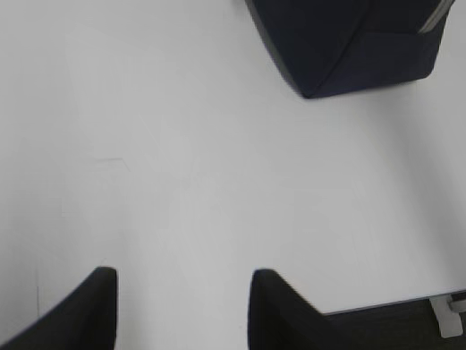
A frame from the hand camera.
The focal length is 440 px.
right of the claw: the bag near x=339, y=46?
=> yes
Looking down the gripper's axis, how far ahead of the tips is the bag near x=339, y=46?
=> 12.6 inches or so.
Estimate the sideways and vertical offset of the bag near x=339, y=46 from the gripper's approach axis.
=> The gripper should go 5.4 inches right and 2.3 inches up.
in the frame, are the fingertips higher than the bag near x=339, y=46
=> No.
